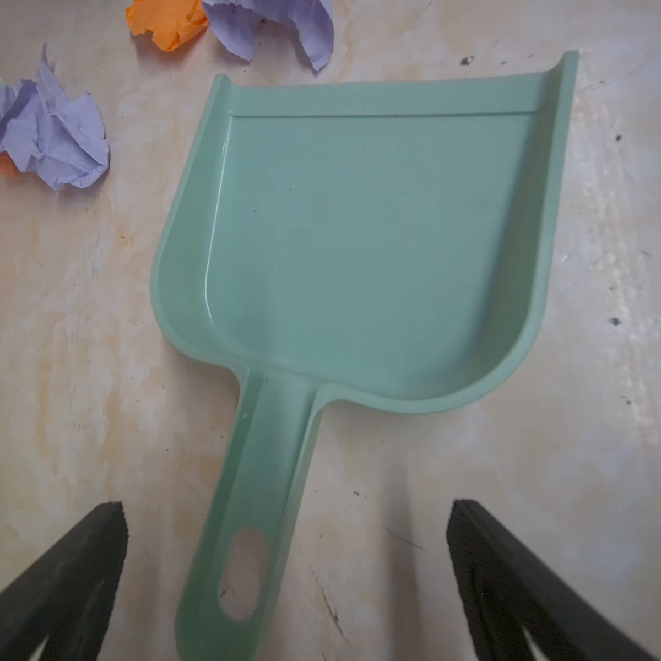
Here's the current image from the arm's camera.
Between the claim that the lilac scrap @ (29, 122) is further left than the teal dustpan @ (356, 251) and the claim that the teal dustpan @ (356, 251) is further left than the lilac scrap @ (29, 122), which is mistaken, the first claim or the second claim?
=> the second claim
A vertical line sweeps across the photo from left to right. Which does it reach last, the lilac scrap @ (29, 122) or the teal dustpan @ (356, 251)?
=> the teal dustpan
In pixel coordinates where y counts downward from the top row, which of the lilac scrap @ (29, 122) or the teal dustpan @ (356, 251) has the larger y value?
=> the teal dustpan
